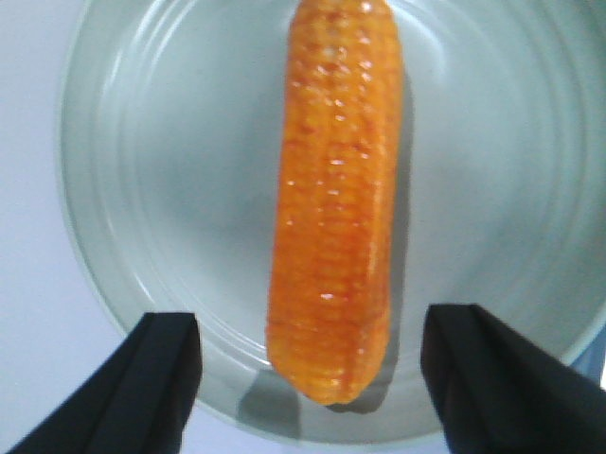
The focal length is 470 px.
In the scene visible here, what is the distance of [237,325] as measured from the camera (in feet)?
0.61

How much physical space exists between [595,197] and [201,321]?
5.68 inches

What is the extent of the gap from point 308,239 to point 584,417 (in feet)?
0.27

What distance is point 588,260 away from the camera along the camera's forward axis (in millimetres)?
138

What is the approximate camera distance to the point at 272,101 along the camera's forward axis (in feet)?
0.58

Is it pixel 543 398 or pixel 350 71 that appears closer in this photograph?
pixel 543 398

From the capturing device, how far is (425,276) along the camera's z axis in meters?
0.17

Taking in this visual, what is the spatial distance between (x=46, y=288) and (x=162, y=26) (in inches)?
5.23

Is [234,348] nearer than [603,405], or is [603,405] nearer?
[603,405]

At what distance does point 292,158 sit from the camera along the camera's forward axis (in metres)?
0.14

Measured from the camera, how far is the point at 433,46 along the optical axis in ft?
0.53

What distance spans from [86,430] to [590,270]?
0.14 m

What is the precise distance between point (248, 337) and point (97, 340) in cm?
8.0

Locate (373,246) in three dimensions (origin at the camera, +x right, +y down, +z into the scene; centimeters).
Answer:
(2.2, 0.9, 13.9)

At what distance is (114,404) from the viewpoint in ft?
0.27

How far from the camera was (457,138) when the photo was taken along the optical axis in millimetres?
160

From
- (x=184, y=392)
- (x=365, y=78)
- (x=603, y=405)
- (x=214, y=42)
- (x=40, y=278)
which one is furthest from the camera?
(x=40, y=278)

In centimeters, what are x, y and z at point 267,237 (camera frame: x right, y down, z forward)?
(-1.3, 0.9, 18.2)

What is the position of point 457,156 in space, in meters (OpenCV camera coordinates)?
(0.054, -0.020, 0.160)

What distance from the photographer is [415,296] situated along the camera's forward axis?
167mm

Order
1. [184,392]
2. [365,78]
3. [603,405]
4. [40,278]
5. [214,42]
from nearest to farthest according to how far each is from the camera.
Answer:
[603,405], [184,392], [365,78], [214,42], [40,278]

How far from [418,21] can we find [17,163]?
0.617 feet

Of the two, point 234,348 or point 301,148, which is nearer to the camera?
point 301,148
